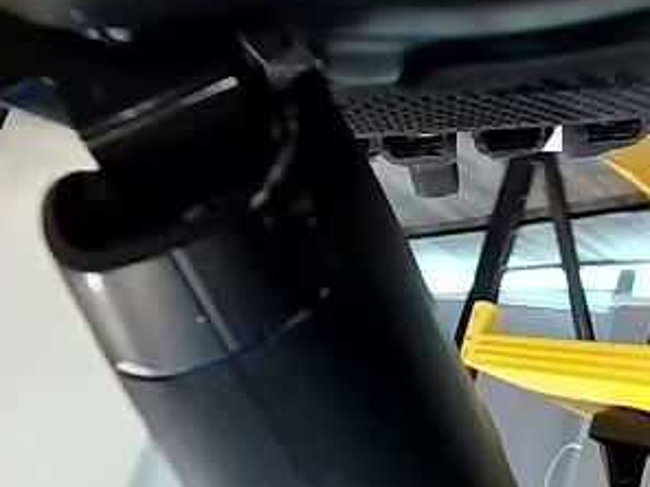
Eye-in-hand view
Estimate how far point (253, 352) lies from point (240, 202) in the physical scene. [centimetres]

1.2

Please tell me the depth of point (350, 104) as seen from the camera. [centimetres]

6.3

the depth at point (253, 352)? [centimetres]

5.3

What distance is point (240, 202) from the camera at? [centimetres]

5.1

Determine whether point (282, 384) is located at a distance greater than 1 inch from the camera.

Yep.

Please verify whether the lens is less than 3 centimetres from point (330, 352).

Nope.

